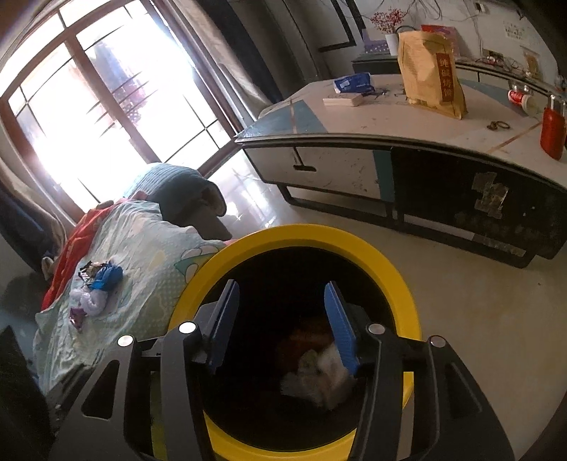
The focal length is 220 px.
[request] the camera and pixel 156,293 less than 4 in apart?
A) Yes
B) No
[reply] B) No
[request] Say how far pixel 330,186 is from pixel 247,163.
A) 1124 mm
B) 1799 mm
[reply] A) 1124 mm
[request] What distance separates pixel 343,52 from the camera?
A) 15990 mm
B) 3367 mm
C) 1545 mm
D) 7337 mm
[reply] C) 1545 mm
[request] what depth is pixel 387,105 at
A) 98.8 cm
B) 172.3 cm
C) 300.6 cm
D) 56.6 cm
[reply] D) 56.6 cm
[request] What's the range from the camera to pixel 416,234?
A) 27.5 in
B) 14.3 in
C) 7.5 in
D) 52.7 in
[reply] A) 27.5 in
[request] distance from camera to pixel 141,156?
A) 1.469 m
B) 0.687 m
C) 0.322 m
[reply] A) 1.469 m
